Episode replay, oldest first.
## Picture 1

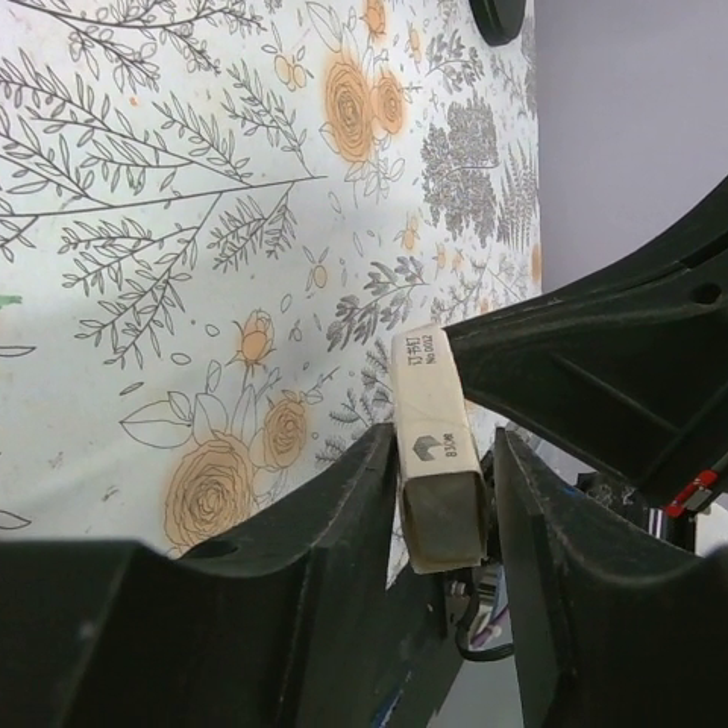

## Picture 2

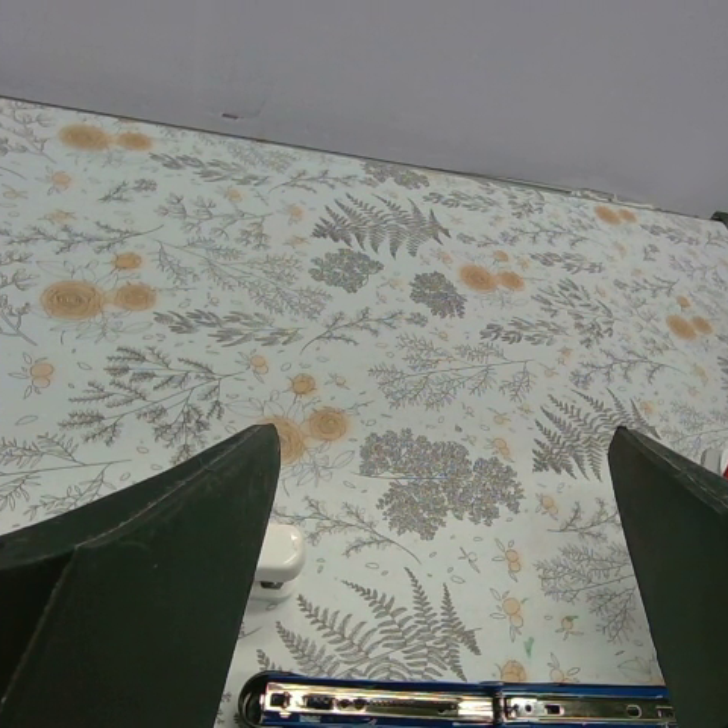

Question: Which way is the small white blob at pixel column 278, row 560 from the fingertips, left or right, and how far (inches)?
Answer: left: 3.6 inches

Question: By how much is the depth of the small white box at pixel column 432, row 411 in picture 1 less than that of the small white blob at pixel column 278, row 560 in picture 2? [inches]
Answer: 7.2 inches

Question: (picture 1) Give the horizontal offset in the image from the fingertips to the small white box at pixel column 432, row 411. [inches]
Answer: left: 0.1 inches

